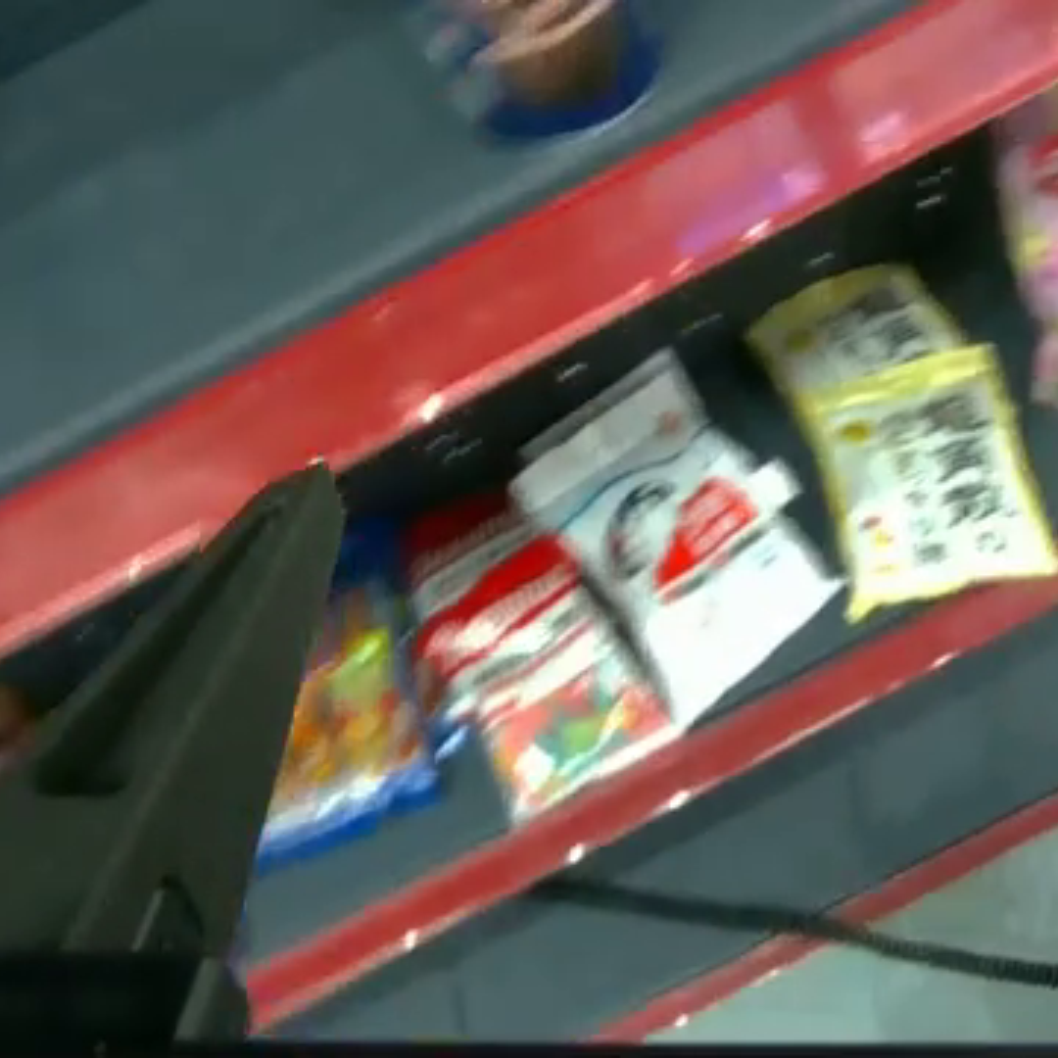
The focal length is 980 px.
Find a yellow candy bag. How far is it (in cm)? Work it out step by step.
Pixel: (891, 386)
Edges: (821, 467), (1010, 401)
Size in pixels = sqrt((1010 - 821)^2 + (467 - 401)^2) = 200 px
Physical size ≈ 13.7 cm
Distance from the camera = focal length * physical size / size in pixels = 980 * 13.7 / 200 = 67.1 cm
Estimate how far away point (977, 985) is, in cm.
93.9
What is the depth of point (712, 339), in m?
0.787
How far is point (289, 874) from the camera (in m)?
0.668
